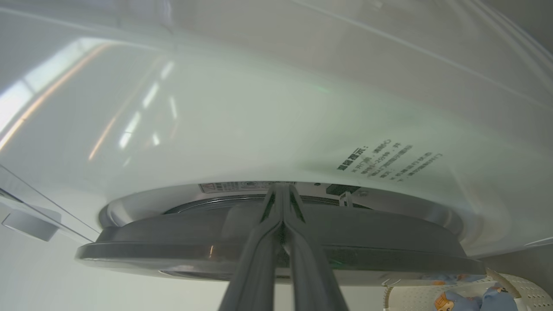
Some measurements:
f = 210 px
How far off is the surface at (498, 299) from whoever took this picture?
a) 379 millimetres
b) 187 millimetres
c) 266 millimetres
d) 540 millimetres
a

